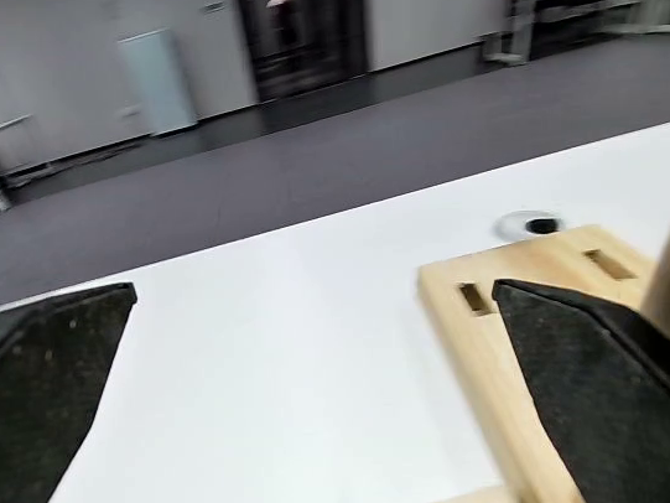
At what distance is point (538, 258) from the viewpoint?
1.005ft

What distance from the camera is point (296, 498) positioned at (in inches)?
7.84

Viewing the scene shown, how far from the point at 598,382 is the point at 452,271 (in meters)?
0.261

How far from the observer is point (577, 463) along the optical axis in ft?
0.212

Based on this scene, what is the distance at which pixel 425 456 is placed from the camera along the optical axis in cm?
20.2

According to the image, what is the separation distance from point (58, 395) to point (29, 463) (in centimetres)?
1.2

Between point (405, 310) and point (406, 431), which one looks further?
point (405, 310)

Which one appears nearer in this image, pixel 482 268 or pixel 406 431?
pixel 406 431

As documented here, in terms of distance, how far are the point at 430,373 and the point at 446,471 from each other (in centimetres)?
7.2

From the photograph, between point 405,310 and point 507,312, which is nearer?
point 507,312

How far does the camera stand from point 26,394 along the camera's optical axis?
0.198 feet

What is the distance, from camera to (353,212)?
51.7 cm

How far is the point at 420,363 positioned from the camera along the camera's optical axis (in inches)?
10.45

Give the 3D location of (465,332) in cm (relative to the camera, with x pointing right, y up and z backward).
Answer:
(9.0, -5.6, -25.5)

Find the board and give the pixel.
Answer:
(519, 260)

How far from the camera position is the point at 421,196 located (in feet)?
1.673

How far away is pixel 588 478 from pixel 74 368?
0.098 m

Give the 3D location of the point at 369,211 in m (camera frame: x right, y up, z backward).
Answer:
(0.047, 0.054, -0.509)
